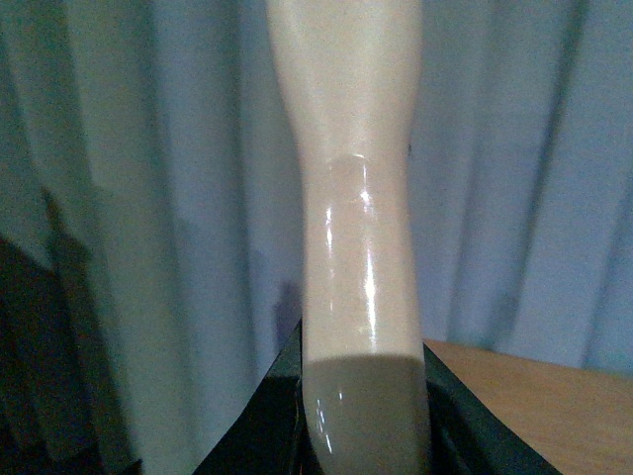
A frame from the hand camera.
**Question:** Find the distance between the pale handle @ column 356, row 198 and the camera. I need it in millimetres.
**Answer:** Approximately 78 millimetres.

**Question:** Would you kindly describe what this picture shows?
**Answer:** A glossy, pale, elongated object stands upright in the centre between dark gripper parts, with a brown surface and a pale, vertically folded backdrop behind it.

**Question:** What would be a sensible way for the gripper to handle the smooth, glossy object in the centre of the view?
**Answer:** Grip it firmly, avoiding slippage.

**Question:** Please estimate how far point column 598, row 86 lies from the pale handle @ column 356, row 198. I need it in millimetres.
**Answer:** Approximately 473 millimetres.

**Question:** Nearer to camera: point column 598, row 86, or point column 382, row 392?
**Answer:** Point column 382, row 392.

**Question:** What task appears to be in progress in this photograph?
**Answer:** Gripping or approaching an object.

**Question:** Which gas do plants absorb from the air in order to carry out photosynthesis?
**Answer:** Plants absorb carbon dioxide for photosynthesis.

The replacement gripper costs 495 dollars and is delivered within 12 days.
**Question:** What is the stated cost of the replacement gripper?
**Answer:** The replacement gripper costs 495 dollars.

